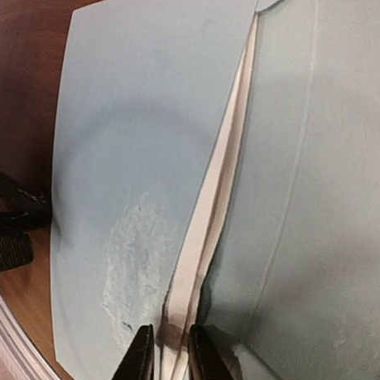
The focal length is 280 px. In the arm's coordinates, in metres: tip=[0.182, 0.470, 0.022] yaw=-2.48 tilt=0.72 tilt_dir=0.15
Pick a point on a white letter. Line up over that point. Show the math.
White letter: pixel (220, 199)
Spot straight below the gripper: (173, 338)
Gap right in the image ≈ 0.016 m
Gap up in the image ≈ 0.052 m
Image right, in the arm's axes = (cos(yaw), sin(yaw)) = (cos(-2.48), sin(-2.48)) = (-0.789, -0.614)
Image up, in the arm's axes = (-sin(yaw), cos(yaw)) = (0.614, -0.789)
Move = gap right * image right + gap up * image up = 0.016 * (-0.789, -0.614) + 0.052 * (0.614, -0.789) = (0.019, -0.051) m
Target = tip + move = (0.182, 0.470) + (0.019, -0.051) = (0.201, 0.419) m
Length of the move = sqrt(0.019^2 + (-0.051)^2) = 0.054 m
Lined up before the move (within 0.02 m)? 0.054 >= 0.02, so no
